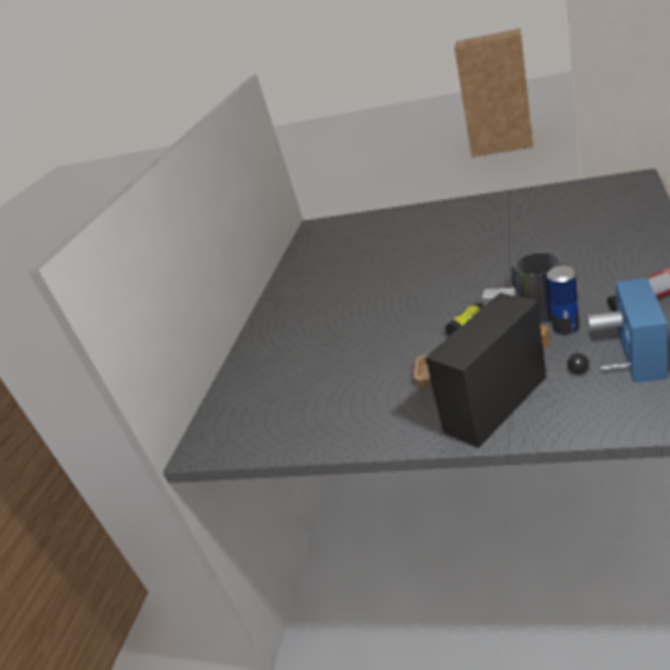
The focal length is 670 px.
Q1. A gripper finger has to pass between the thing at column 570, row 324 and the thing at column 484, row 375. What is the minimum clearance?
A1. About 12 centimetres

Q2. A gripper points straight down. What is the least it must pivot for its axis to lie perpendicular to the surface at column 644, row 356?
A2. About 90 degrees

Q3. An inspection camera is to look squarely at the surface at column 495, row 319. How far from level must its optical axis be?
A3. About 90 degrees

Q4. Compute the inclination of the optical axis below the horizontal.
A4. About 32 degrees

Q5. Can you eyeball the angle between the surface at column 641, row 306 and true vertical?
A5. About 90 degrees

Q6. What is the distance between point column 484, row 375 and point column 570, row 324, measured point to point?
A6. About 32 centimetres

